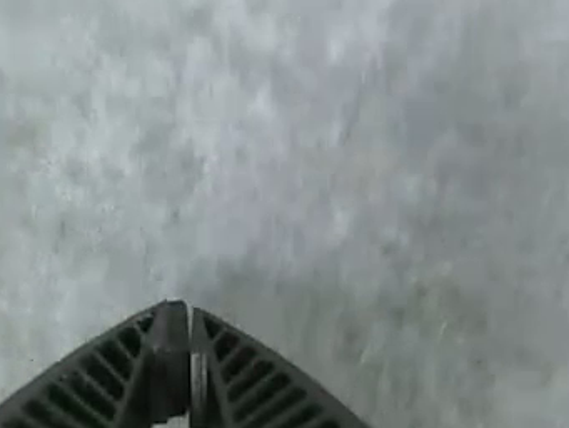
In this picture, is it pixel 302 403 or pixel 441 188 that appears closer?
pixel 302 403

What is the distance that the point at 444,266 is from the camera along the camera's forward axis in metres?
0.171

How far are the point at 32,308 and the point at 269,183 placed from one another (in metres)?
0.057

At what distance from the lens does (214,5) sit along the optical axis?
0.173 meters

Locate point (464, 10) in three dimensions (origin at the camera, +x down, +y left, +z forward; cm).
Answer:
(-4.9, -4.4, 18.6)

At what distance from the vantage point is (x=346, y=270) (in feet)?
0.546

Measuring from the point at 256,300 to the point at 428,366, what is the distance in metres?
0.040

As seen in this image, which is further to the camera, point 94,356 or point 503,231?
point 503,231

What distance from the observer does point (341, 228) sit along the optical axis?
0.168 meters

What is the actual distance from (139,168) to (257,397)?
70 mm

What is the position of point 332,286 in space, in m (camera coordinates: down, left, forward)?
(0.016, -0.010, 0.165)

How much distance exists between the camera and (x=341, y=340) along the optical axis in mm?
163

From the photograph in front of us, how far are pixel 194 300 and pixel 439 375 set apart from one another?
2.18 inches

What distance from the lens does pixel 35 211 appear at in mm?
155

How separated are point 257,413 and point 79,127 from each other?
0.275 feet

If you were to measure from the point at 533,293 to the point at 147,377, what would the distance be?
9.7 cm

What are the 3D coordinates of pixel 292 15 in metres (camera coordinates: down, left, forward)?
(-0.047, -0.002, 0.177)

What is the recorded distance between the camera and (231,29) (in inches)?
6.80

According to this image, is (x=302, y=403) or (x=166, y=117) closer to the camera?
(x=302, y=403)

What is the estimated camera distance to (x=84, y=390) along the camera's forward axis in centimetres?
10.8

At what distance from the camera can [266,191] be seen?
16.6 cm
